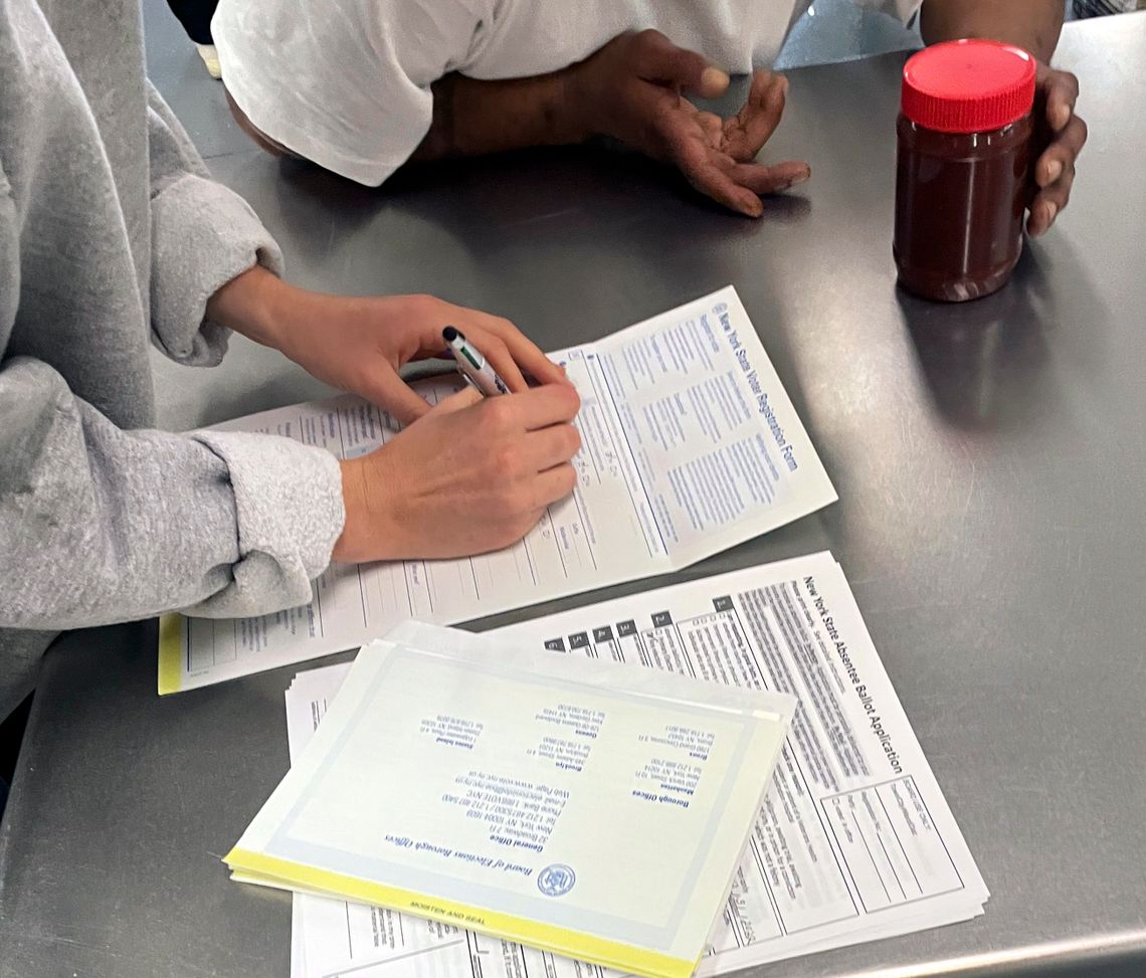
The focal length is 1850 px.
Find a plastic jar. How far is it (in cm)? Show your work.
Pixel: (962, 169)
Endpoints: (950, 302), (975, 40)
Apparent span = √((975 − 950)² + (302 − 40)²) = 263 px
Physical span ≈ 14.0 cm
Distance = focal length × physical span ÷ apparent span = 1850 × 14.0 ÷ 263 = 98.5 cm
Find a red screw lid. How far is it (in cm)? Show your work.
Pixel: (968, 86)
Endpoints: (903, 91), (1033, 80)
Apparent span = √((1033 − 903)² + (91 − 80)²) = 130 px
Physical span ≈ 6.8 cm
Distance = focal length × physical span ÷ apparent span = 1850 × 6.8 ÷ 130 = 96.8 cm
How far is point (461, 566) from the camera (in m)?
0.953
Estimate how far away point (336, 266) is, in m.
1.159
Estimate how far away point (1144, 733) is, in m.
0.826
